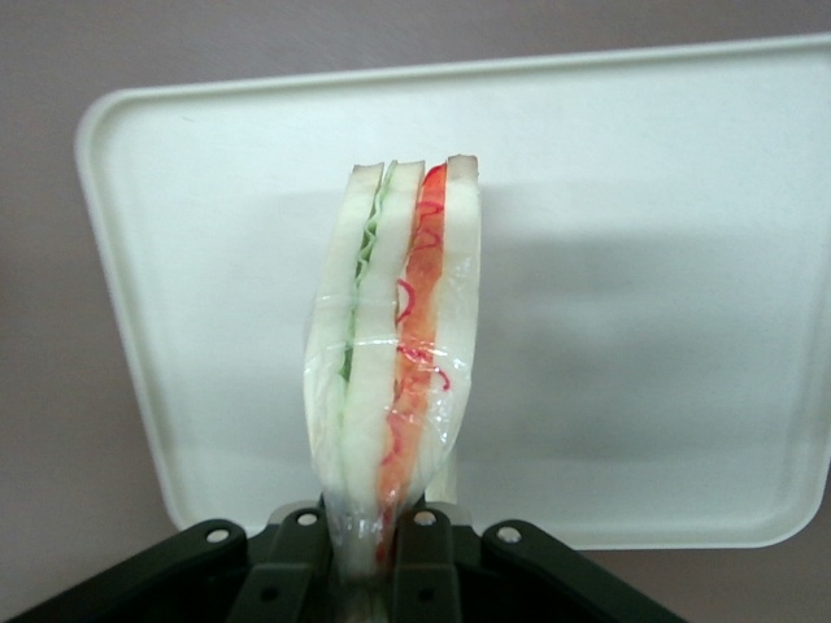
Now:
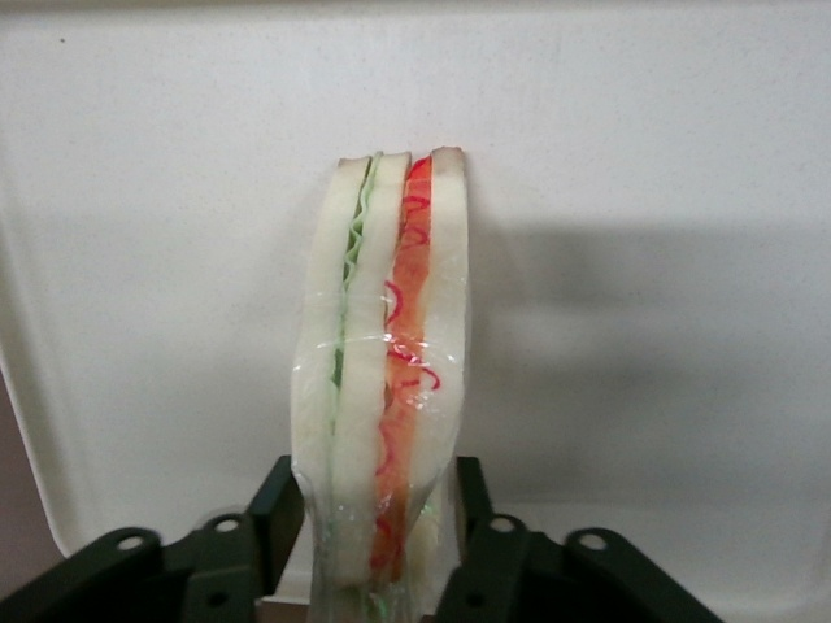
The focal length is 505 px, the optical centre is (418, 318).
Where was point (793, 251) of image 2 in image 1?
[738, 245]
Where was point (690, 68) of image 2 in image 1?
[652, 121]
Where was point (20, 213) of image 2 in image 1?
[150, 256]
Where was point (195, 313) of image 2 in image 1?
[288, 324]
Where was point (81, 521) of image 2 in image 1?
[191, 502]
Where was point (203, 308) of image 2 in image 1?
[294, 320]
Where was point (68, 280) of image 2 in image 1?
[185, 306]
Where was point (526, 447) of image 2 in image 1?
[551, 410]
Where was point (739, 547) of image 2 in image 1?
[721, 476]
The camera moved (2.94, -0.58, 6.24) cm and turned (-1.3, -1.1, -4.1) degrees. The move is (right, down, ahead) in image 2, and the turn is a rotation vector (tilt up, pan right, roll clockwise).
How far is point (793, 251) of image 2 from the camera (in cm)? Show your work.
In image 1: (738, 245)
Lens distortion: small
With the camera's turn undone = (738, 245) rotated by (1.3, 1.1, 4.1) degrees = (758, 256)
Shift in x = 758 - 793 = -35 px
Pixels from centre = 758 - 418 = 340 px
Depth = (focal length * move right - pixels from centre * move ahead) / shift = (505 * 2.94 - 340 * 6.24) / (-35) = (1484.7 - 2121.6) / (-35) = -636.9 / (-35) = 18.2 cm
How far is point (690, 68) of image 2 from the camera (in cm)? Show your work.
In image 1: (652, 121)
Lens distortion: small
With the camera's turn undone = (652, 121) rotated by (1.3, 1.1, 4.1) degrees = (680, 124)
Shift in y = 124 - 68 = 56 px
Pixels from centre = 124 - 318 = -194 px
Depth = (focal length * move down - pixels from centre * move ahead) / shift = (505 * (-0.58) - (-194) * 6.24) / 56 = (-292.9 - (-1210.56)) / 56 = 917.66 / 56 = 16.4 cm
